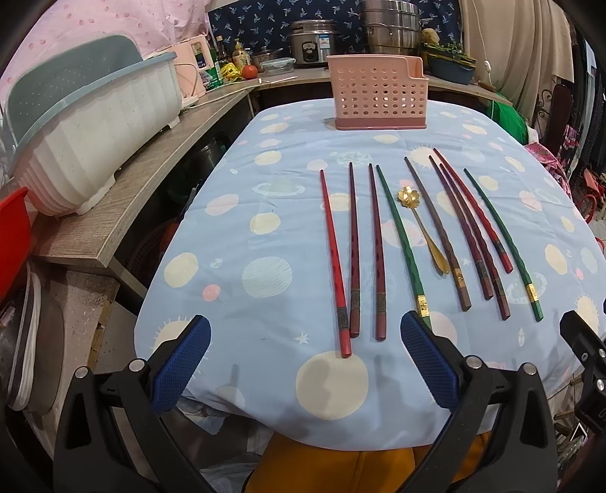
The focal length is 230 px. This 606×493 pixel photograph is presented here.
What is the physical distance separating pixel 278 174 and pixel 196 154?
427 millimetres

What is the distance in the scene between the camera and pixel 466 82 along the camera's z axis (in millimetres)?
626

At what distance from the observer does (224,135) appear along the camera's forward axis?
70.3 centimetres

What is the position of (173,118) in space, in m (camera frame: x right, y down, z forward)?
(-0.295, -0.288, 0.408)

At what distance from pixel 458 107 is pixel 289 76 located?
0.635 m

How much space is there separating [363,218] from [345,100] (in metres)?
0.257

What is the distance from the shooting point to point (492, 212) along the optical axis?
21.7 centimetres

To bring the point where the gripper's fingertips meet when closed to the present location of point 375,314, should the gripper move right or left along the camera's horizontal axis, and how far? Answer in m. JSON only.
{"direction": "right", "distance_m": 0.057}

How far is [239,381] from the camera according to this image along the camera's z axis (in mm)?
153

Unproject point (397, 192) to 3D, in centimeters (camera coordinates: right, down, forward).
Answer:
(11.4, -6.5, 26.2)

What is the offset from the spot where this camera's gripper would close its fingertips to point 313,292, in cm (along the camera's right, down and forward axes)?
(0.9, 0.5, 6.6)

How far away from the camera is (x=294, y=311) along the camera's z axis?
0.616 feet

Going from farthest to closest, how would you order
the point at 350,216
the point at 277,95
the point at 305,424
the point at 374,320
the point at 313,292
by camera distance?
1. the point at 277,95
2. the point at 350,216
3. the point at 313,292
4. the point at 374,320
5. the point at 305,424

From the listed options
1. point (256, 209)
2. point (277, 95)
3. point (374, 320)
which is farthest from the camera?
point (277, 95)

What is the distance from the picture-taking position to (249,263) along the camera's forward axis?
22.7 cm

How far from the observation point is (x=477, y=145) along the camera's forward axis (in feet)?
1.039

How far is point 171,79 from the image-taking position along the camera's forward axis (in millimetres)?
338

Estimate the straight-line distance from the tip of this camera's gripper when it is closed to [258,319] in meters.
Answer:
0.073

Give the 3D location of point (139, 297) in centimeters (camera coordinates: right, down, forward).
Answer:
(-25.3, 8.0, 28.7)

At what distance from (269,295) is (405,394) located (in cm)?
14.0

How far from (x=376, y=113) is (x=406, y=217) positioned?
25.2 cm

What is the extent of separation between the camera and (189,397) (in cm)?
14.9

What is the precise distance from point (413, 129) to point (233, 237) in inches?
14.80

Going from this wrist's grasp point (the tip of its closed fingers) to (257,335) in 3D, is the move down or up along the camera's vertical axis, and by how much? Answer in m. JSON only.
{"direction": "down", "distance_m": 0.038}

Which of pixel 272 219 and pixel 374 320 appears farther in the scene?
pixel 272 219

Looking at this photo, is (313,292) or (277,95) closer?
(313,292)

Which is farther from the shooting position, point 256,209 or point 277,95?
point 277,95
